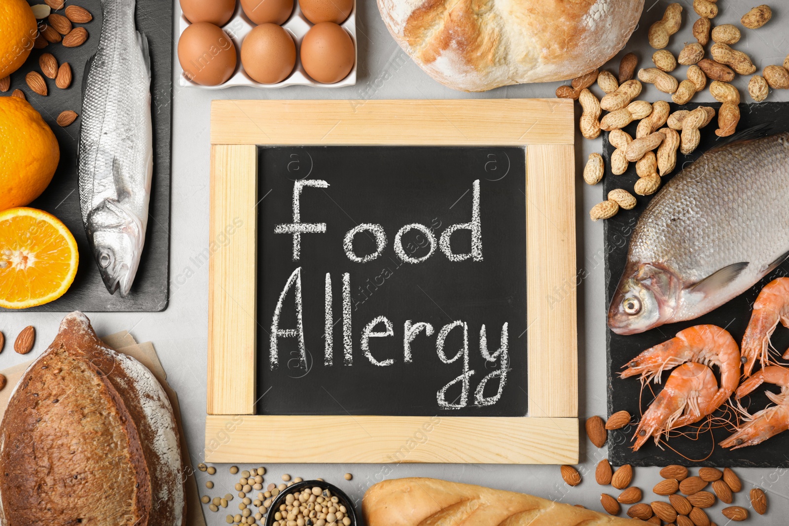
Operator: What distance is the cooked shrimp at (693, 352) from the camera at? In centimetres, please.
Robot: 47.8 cm
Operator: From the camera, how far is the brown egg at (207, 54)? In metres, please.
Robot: 0.457 m
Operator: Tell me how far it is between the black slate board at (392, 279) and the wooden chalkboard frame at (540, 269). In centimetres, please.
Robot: 11.9 cm
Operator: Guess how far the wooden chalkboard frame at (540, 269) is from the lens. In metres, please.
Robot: 0.479 m
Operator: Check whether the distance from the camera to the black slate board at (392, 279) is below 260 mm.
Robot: no
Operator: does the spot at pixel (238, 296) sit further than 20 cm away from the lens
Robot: yes
